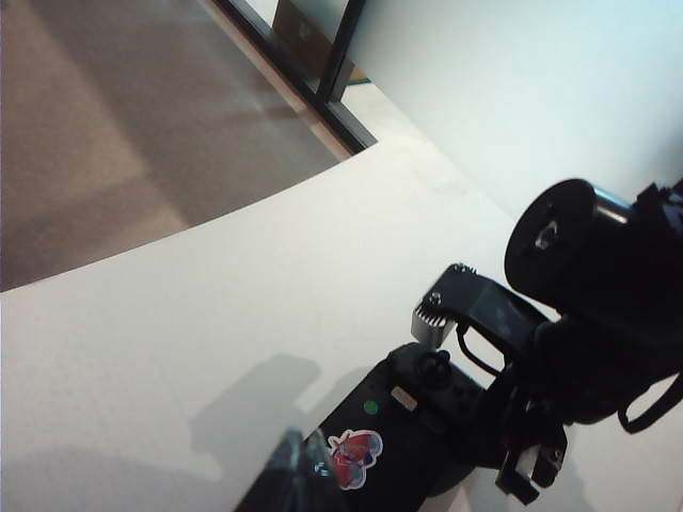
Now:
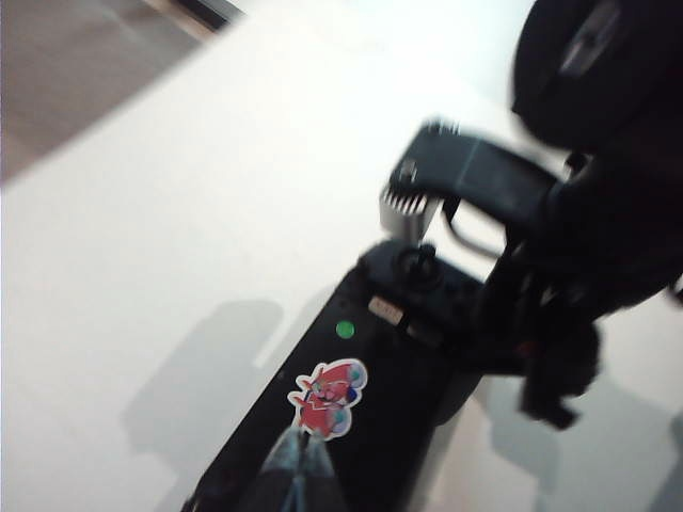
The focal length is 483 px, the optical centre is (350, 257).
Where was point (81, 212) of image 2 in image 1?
[215, 273]
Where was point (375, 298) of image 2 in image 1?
[397, 386]
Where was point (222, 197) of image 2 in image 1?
[308, 285]
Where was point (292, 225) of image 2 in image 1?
[352, 318]
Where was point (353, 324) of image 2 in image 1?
[377, 404]
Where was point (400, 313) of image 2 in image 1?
[415, 402]
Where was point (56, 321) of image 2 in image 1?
[180, 341]
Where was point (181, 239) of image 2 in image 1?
[273, 308]
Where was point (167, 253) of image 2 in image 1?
[260, 315]
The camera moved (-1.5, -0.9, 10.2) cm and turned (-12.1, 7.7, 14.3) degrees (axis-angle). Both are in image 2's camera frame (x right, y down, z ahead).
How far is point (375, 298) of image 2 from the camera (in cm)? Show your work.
Match in image 1: (397, 386)
Lens distortion: small
Without the rotation = (397, 386) rotated by (12.1, -7.7, -14.3) degrees = (349, 274)
Disparity in x = 349 − 375 = -26 px
Pixels from centre = 349 − 350 = -1 px
Depth = (focal length × move right − pixels from centre × move ahead) ÷ disparity = (483 × (-1.5) − (-1) × 10.2) ÷ (-26) = (-724.5 − (-10.2)) ÷ (-26) = -714.3 ÷ (-26) = 27.5 cm
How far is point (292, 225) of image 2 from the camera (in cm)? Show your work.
Match in image 1: (352, 318)
Lens distortion: small
Without the rotation = (352, 318) rotated by (12.1, -7.7, -14.3) degrees = (290, 222)
Disparity in y = 222 − 225 = -3 px, too small to triangulate
Depth by eye ≈ 31.9 cm
